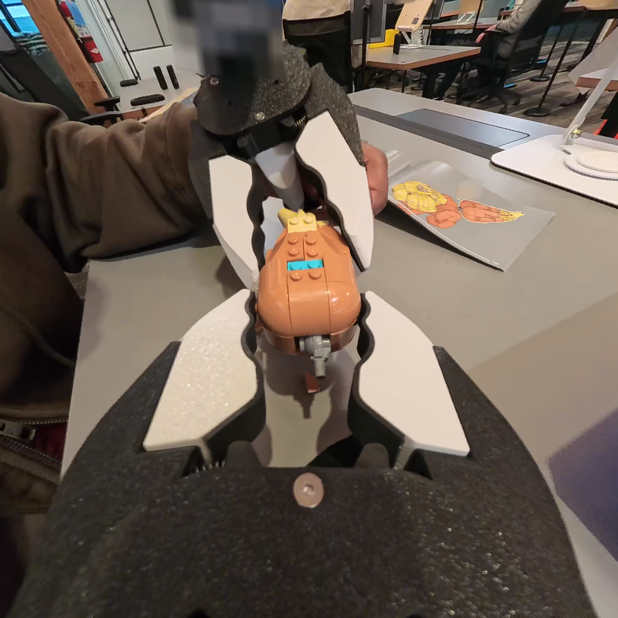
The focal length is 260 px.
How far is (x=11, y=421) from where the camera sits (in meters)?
0.172

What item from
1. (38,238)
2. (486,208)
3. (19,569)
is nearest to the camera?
(19,569)

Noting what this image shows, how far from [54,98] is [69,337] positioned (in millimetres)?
2267

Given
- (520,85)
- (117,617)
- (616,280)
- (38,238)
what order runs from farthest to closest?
(520,85), (38,238), (616,280), (117,617)

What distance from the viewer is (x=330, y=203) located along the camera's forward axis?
14.1cm

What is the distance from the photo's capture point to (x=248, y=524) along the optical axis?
0.045 metres

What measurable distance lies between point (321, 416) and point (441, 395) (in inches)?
4.43

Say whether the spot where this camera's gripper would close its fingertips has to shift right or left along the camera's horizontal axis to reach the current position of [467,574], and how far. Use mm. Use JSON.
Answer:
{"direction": "right", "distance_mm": 25}

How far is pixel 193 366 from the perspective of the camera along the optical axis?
0.081m

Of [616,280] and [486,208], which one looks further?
[486,208]

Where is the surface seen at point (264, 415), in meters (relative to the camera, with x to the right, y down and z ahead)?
(-0.013, 0.032, 0.078)

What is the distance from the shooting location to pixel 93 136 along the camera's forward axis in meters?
0.254

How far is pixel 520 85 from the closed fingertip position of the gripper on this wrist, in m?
5.510

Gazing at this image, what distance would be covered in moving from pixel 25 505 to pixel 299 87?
0.300 meters

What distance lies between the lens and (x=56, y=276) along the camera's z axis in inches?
10.13

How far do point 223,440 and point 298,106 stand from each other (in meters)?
0.173

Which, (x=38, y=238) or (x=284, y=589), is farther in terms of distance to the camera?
(x=38, y=238)

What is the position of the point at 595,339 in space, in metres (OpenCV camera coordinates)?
(0.209, 0.022, 0.189)

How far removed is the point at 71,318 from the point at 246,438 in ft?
0.961

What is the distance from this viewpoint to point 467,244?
264mm

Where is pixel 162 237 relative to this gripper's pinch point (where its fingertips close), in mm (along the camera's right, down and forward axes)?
(-168, -74, 152)

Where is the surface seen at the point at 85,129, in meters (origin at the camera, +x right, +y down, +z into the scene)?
(-0.223, -0.179, 0.259)

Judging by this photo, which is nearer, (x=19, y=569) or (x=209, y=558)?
(x=209, y=558)

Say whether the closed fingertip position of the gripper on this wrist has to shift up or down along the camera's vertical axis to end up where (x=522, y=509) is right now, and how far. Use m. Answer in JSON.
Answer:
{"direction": "down", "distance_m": 0.048}

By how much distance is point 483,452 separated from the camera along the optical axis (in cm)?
6.1

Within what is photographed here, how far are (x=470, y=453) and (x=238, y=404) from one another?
0.058m

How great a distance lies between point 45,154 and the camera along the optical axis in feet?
0.826
